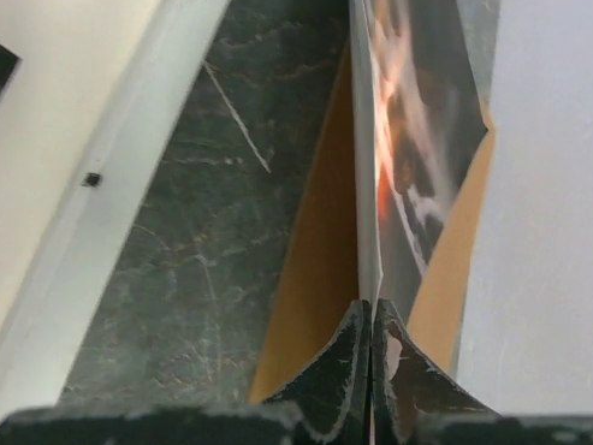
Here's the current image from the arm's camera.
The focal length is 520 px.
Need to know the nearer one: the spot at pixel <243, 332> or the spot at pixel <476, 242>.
the spot at pixel <243, 332>
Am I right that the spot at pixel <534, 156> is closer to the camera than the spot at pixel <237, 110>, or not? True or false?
false
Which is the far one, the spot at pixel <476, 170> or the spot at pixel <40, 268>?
the spot at pixel <476, 170>
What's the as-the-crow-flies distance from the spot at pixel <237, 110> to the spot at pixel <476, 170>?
35.1 centimeters
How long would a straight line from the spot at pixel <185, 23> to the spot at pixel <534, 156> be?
46.6 centimeters
